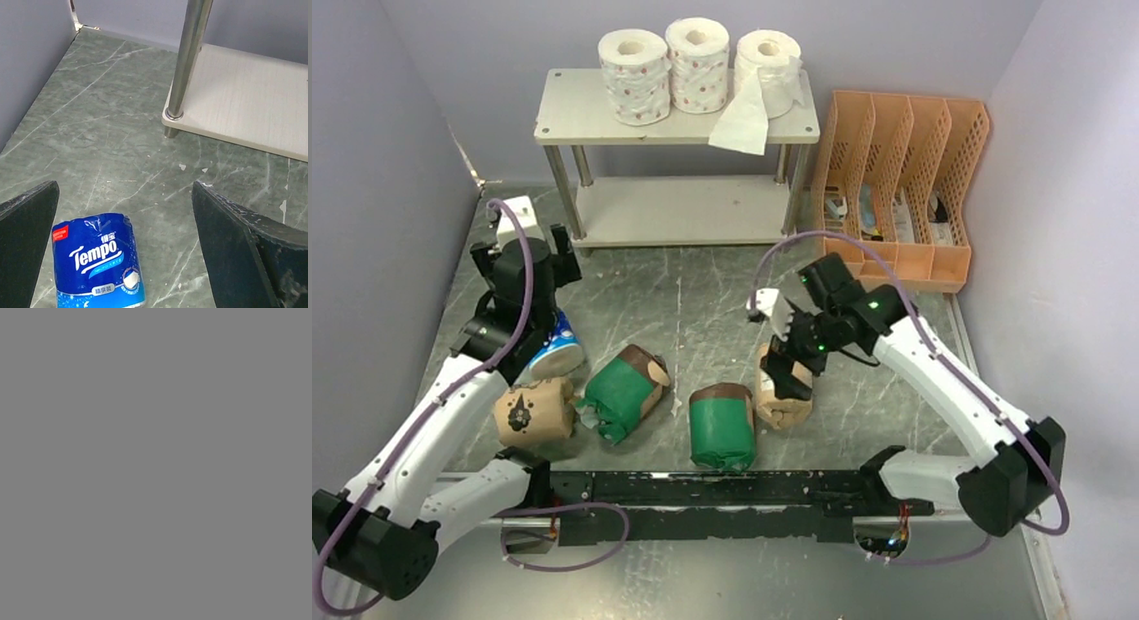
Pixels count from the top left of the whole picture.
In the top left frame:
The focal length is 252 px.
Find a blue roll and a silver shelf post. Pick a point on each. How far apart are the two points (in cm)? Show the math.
Blue roll: at (97, 260), depth ≈ 28.3 cm
Silver shelf post: at (186, 64), depth ≈ 31.2 cm
Difference in the image plane ≈ 25.5 cm
Depth difference = 31.2 − 28.3 = 2.9 cm
Straight-line distance = √(difference in the image plane² + depth difference²) = √(25.5² + 2.9²) = 25.7 cm
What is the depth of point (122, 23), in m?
0.593
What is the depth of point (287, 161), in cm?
45.0
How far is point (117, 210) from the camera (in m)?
0.413
